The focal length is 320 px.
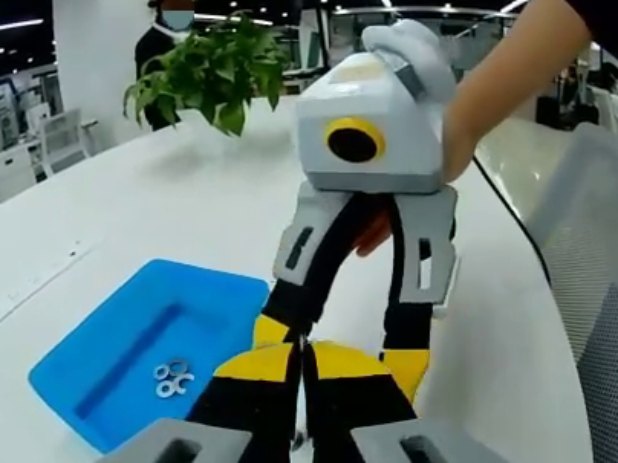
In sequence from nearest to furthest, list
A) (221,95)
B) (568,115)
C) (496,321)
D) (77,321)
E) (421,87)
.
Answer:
(421,87), (496,321), (77,321), (221,95), (568,115)

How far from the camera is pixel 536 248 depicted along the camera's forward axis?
0.323 m

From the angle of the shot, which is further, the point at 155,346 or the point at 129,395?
the point at 155,346

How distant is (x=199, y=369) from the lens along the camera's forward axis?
0.732ft

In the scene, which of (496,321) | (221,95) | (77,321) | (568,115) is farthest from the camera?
(568,115)

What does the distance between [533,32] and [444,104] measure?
0.444 ft

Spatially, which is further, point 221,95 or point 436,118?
point 221,95

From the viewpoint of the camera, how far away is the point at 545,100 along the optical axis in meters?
3.993

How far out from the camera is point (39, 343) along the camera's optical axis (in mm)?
228

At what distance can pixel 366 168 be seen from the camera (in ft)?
0.498

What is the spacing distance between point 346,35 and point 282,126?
17.481 ft

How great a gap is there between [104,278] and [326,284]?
11.68 inches

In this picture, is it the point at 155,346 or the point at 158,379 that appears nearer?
the point at 158,379

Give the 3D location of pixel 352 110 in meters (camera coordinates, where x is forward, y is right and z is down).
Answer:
(0.128, 0.019, -0.050)

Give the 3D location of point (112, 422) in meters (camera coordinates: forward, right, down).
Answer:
(0.171, -0.138, 0.143)

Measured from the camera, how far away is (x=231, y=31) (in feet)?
2.086

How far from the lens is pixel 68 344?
178 mm

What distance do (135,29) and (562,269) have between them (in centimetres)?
374.9

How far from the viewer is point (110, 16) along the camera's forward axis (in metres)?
2.201

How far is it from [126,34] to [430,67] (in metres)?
3.562

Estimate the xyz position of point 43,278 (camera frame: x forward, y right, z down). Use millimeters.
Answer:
(323, -354, 75)

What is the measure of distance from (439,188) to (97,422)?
0.276 meters

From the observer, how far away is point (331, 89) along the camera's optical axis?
0.131 meters
